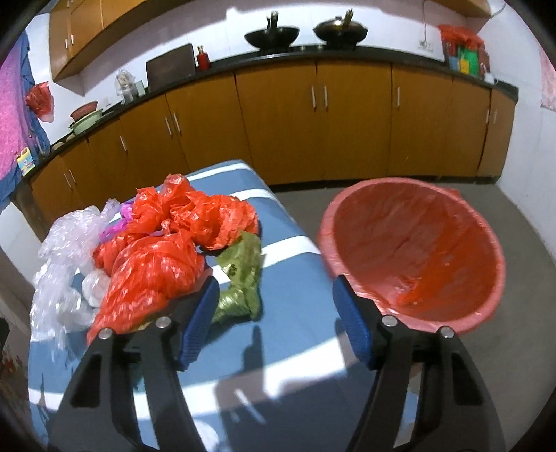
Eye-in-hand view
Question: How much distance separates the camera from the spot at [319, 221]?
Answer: Approx. 40.4 inches

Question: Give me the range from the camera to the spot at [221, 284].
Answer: Approx. 8.7 inches

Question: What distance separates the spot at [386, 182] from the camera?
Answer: Approx. 12.8 inches

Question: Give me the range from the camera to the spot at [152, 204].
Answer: Approx. 9.5 inches

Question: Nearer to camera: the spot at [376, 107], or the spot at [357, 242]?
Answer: The spot at [357, 242]

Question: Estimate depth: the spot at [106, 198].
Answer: Approx. 47.1 inches

